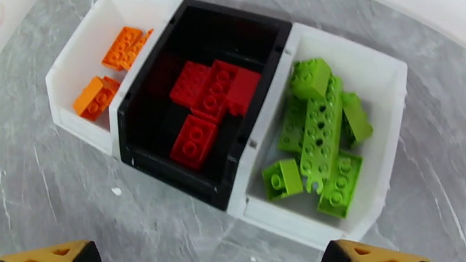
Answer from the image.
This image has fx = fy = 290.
(1) A tray lid slides in from the camera's right side. Which is hidden last: the smaller orange brick at (129, 35) or the lime green lego at (283, 182)?
Solution: the smaller orange brick
(2) If a spotlight crossed the photo starting at the right edge, would it light the smaller orange brick at (129, 35) before or after lighting the centre?
Solution: after
(3) Sweeping your eyes across this photo in one direction, from which side, right or left, should you start so that the lime green lego at (283, 182) is seen before the red lego at (197, 137)?
Solution: right
(4) Suppose a leash fixed at the camera lets a toy go as far as the lime green lego at (283, 182) at most. Could the toy get to the smaller orange brick at (129, 35)?
Solution: no
(5) Measuring in pixels up from the bottom edge of the photo, is the red lego at (197, 137) at a greater height than the smaller orange brick at (129, 35)?
Solution: no
(6) In a y-up frame laid over the photo, is the y component of the offset vector from the red lego at (197, 137) toward the smaller orange brick at (129, 35) negative or positive?
Solution: positive
